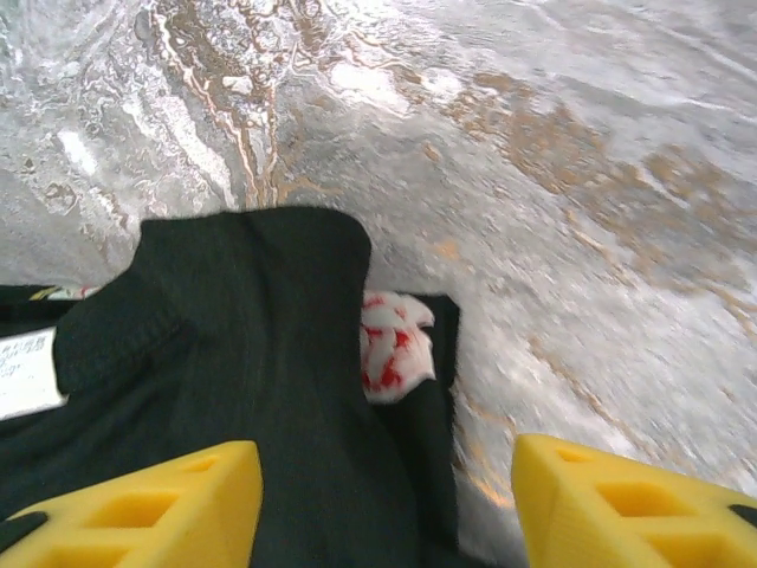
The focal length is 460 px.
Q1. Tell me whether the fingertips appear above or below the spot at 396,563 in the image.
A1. above

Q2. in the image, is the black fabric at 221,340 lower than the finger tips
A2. no

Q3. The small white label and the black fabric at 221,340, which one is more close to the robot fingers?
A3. black fabric

